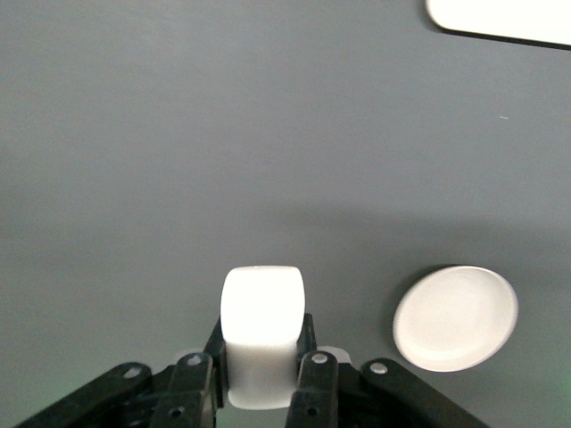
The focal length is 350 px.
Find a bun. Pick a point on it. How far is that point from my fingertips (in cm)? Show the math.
Where the fingertips would meet: at (266, 348), depth ≈ 16.4 cm
Bun: at (260, 333), depth ≈ 14.0 cm
Ahead = object depth − fingertip depth = 14.0 − 16.4 = -2.4 cm
Right of the fingertips ≈ -0.1 cm
Down from the fingertips ≈ -1.5 cm
Distance = √(ahead² + right² + down²) = √((-2.4)² + (-0.1)² + (-1.5)²) = 2.8 cm
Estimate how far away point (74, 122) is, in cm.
44.8
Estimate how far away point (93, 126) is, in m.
0.451
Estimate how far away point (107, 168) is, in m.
0.469
